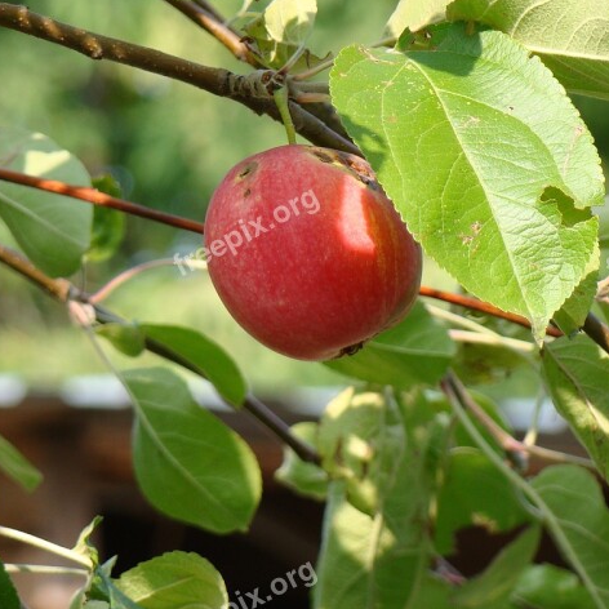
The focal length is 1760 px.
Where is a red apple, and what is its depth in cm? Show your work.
Position in the image: (310, 250)
Edge pixels: (232, 168), (382, 328)
Apparent span = √((382 − 232)² + (328 − 168)²) = 219 px
True span ≈ 6.1 cm
Depth = focal length × true span ÷ apparent span = 1760 × 6.1 ÷ 219 = 49.0 cm
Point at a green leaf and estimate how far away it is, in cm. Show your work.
Position in the image: (480, 163)
Edge pixels: (387, 49), (576, 287)
Apparent span = √((576 − 387)² + (287 − 49)²) = 304 px
True span ≈ 7.5 cm
Depth = focal length × true span ÷ apparent span = 1760 × 7.5 ÷ 304 = 43.4 cm
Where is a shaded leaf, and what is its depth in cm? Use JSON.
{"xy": [569, 29], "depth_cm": 46.3}
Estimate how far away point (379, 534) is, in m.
0.644
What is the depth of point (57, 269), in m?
0.620
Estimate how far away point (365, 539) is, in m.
0.647
